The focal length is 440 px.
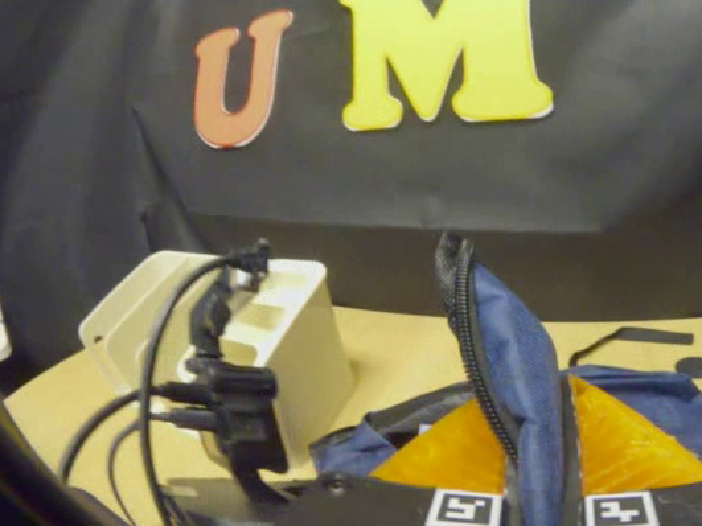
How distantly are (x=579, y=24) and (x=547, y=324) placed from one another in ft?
1.651

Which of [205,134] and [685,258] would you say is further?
[205,134]

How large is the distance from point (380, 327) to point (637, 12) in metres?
0.667

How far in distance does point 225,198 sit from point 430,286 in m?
0.510

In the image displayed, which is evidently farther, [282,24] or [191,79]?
[191,79]

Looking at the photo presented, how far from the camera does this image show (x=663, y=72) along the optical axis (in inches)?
14.80

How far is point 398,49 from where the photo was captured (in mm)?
601

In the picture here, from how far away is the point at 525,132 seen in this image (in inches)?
20.50

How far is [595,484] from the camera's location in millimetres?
75

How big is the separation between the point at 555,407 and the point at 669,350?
506 millimetres

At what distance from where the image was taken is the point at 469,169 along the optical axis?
58.6 centimetres

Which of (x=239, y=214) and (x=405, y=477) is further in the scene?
(x=239, y=214)

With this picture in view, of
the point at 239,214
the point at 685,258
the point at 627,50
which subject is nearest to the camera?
the point at 627,50

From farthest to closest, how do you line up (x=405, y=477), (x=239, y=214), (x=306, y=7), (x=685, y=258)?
(x=239, y=214)
(x=306, y=7)
(x=685, y=258)
(x=405, y=477)

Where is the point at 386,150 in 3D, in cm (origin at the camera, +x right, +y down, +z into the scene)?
(5.0, -19.8, 66.0)

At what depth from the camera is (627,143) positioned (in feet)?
1.436

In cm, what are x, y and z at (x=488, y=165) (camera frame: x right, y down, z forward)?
(18.7, -15.5, 56.8)

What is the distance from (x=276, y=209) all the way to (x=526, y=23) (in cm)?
57.1

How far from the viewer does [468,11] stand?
516 millimetres

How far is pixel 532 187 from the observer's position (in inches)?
21.16

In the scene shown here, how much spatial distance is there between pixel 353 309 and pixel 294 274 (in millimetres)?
308

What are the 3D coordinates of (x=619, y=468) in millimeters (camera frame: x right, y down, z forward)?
(56, 58, 77)

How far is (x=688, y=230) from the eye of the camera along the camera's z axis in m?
0.436
